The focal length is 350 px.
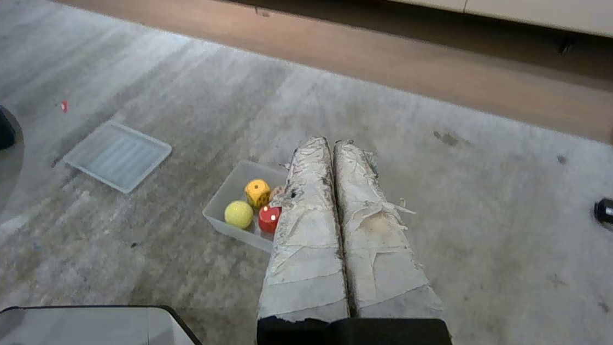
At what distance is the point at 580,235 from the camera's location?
0.795 m

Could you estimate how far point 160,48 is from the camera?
53.27 inches

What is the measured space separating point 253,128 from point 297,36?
20.98 inches

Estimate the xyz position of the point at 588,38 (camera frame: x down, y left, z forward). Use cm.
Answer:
(-48.2, -101.5, 126.6)

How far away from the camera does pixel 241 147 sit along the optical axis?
0.994m

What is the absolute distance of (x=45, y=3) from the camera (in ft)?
5.488

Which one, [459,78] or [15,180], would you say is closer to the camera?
[15,180]

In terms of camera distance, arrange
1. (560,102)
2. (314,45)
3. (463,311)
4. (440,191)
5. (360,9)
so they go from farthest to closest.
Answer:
(360,9) → (314,45) → (560,102) → (440,191) → (463,311)

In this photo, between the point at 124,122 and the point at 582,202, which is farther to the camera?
the point at 124,122

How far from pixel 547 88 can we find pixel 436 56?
1.181 ft

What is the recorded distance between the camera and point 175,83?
1.204 metres

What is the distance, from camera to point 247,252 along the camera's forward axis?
2.588 ft

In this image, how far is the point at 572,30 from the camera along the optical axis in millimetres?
1132

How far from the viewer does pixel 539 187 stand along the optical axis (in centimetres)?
87.2

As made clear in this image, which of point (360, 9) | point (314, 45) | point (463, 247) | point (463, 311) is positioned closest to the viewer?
point (463, 311)

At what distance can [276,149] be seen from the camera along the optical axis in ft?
3.221

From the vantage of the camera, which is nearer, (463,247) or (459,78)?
(463,247)

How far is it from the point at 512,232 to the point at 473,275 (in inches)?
6.04

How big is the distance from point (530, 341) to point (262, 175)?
25.17 inches

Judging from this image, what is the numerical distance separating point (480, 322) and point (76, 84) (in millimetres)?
1419

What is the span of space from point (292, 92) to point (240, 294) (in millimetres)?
668

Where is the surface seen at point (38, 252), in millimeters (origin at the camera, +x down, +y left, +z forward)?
(189, 635, 811)

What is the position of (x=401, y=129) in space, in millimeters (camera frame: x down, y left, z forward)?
(-124, -270, 1012)
